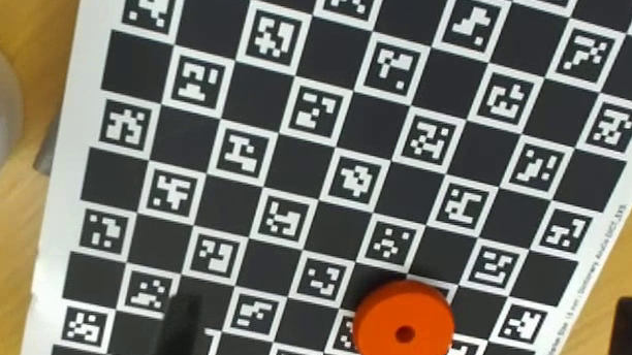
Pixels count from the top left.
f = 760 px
estimated depth of the point at (270, 1): 23.8 cm
range to the point at (11, 181): 27.3 cm
sensor-to-point at (307, 119) distance: 25.3 cm
camera depth of the point at (626, 180): 27.2 cm
the point at (26, 238) observed depth: 28.1 cm
